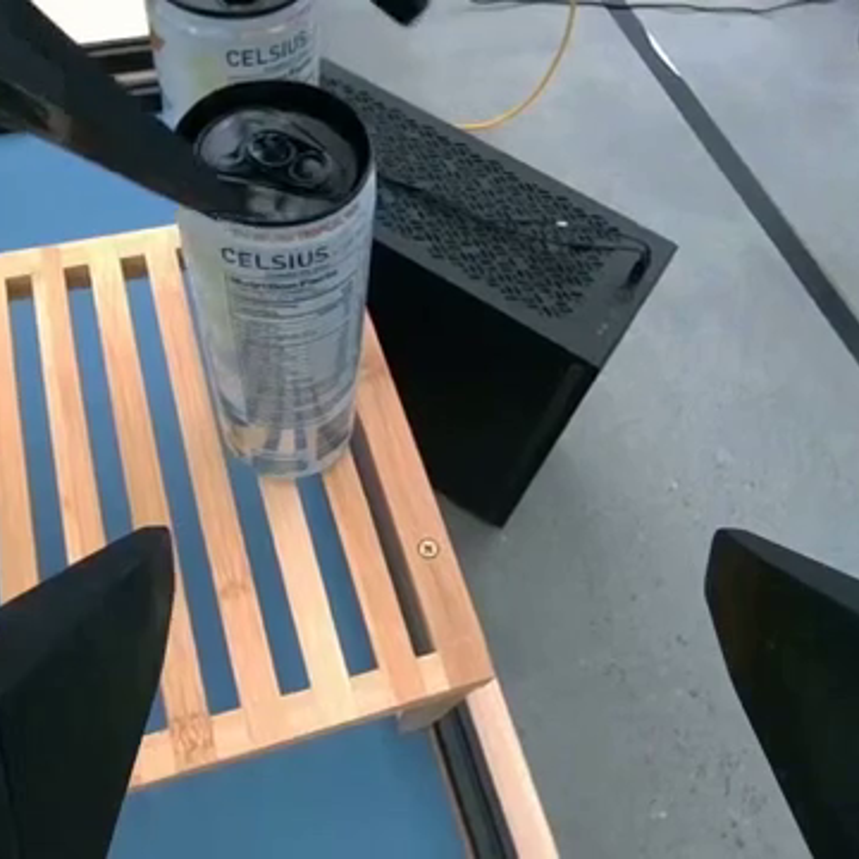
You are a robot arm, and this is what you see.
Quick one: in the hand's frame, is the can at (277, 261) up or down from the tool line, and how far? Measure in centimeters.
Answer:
up: 2.7
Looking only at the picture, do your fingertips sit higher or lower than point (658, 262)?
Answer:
lower
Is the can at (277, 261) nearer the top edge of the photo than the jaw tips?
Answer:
yes
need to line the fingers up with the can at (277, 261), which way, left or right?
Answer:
left
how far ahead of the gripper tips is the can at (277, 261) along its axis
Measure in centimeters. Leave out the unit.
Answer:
11.0
